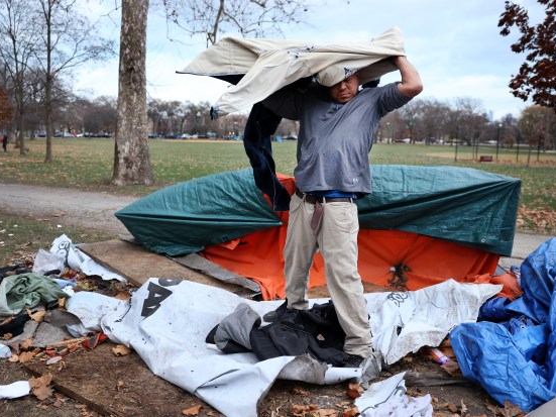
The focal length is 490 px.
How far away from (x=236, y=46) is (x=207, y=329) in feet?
7.01

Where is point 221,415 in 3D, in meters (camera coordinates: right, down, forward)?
(-0.32, 1.18, 2.82)

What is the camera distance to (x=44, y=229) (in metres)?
7.68

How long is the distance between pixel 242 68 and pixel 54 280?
276 cm

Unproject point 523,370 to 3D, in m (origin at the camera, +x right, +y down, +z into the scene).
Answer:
(1.50, 0.99, 3.02)

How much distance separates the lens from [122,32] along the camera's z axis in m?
12.7

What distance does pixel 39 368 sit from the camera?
3.25 metres

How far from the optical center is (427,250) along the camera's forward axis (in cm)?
502

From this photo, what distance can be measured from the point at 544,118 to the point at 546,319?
58.3 metres

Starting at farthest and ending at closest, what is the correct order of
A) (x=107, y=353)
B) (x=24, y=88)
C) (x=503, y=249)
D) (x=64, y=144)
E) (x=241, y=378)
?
(x=64, y=144) > (x=24, y=88) > (x=503, y=249) > (x=107, y=353) > (x=241, y=378)

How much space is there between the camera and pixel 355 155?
10.8ft

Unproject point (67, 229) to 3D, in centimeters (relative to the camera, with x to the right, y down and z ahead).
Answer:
(-333, 33, 779)

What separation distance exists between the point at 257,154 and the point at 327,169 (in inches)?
30.0

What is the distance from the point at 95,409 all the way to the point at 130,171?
11.1 metres

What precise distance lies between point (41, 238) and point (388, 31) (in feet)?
18.9

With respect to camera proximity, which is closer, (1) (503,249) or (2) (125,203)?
(1) (503,249)

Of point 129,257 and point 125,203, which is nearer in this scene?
point 129,257

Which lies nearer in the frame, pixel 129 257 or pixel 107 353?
pixel 107 353

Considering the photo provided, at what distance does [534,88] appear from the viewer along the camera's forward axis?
12465mm

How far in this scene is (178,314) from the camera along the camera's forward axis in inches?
148

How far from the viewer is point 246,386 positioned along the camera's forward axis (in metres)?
2.91

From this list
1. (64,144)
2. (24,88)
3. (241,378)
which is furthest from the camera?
(64,144)

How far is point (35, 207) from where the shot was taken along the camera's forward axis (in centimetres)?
986
